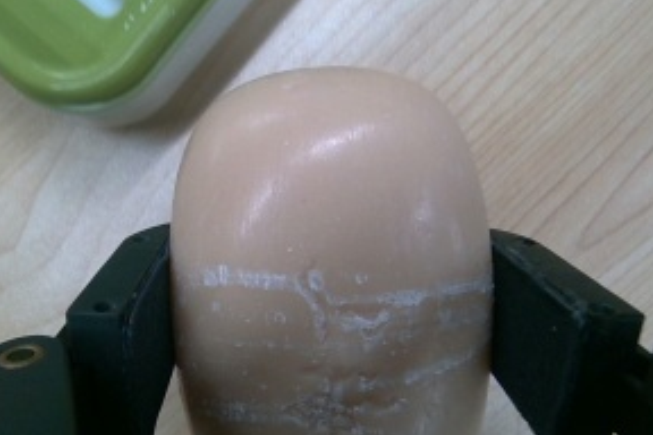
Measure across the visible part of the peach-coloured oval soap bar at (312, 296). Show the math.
Actual size ≈ 4.9 cm
Edge pixels: (176, 299), (491, 293)
Size in the image = √((491 − 176)² + (299 − 293)²) = 315 px
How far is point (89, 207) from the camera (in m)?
0.15
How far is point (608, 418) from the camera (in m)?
0.07
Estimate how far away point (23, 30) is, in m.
0.12
